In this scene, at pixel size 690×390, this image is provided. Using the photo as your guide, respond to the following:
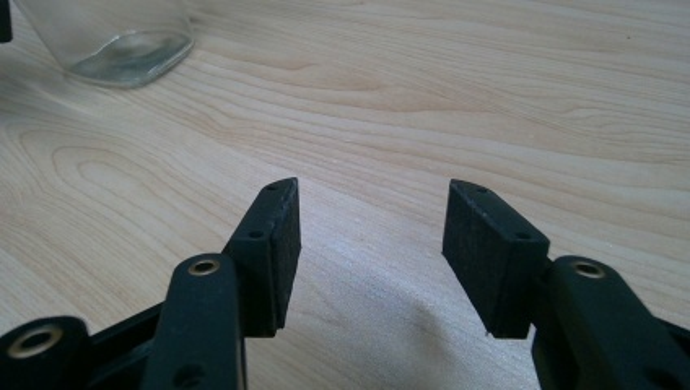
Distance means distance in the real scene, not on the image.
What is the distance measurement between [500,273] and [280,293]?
0.047m

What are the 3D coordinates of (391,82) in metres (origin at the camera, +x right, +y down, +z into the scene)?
(0.029, -0.070, 0.219)

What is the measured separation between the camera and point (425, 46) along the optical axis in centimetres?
24.4

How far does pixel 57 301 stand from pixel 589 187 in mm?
229

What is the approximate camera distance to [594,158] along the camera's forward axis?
0.173 meters

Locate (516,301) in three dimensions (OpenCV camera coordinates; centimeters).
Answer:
(3.6, 2.3, 7.5)

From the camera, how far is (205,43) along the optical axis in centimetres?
25.7

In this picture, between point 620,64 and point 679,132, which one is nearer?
point 679,132

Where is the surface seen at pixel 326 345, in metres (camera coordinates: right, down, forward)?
(-0.006, 0.052, 0.122)

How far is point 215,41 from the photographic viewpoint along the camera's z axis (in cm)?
25.8

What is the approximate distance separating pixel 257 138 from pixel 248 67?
73 millimetres

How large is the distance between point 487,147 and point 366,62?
0.100 metres

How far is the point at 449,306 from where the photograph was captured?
0.129 meters

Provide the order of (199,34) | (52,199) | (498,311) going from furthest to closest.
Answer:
(199,34) > (52,199) > (498,311)

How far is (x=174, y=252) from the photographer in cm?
14.7

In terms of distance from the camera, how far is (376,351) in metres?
0.120

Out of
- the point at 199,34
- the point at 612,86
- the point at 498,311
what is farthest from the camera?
the point at 199,34

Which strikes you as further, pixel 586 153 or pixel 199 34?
pixel 199 34

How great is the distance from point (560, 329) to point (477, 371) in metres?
0.061

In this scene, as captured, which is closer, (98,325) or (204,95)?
(98,325)

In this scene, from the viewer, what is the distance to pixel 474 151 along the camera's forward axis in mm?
178

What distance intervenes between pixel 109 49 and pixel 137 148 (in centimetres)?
9.0

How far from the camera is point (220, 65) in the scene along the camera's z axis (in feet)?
0.775
